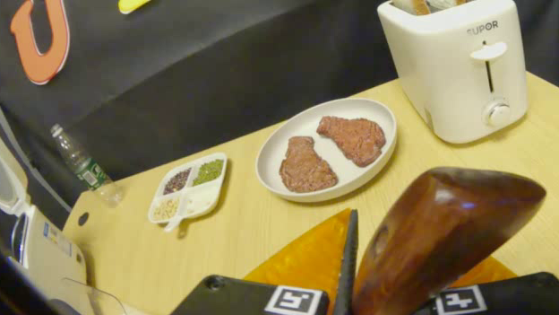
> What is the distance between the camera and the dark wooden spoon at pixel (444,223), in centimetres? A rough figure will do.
Around 5 centimetres.
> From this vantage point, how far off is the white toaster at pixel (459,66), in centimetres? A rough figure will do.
The depth is 20 centimetres.
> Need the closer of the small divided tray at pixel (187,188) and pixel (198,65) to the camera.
It's the small divided tray at pixel (187,188).
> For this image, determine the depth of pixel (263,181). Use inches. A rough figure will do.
It's roughly 14 inches from the lens.
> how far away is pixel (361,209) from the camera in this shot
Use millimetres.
Pixel (361,209) sits about 289 millimetres away.
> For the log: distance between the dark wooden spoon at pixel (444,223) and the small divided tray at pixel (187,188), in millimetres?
Estimated: 473 millimetres.
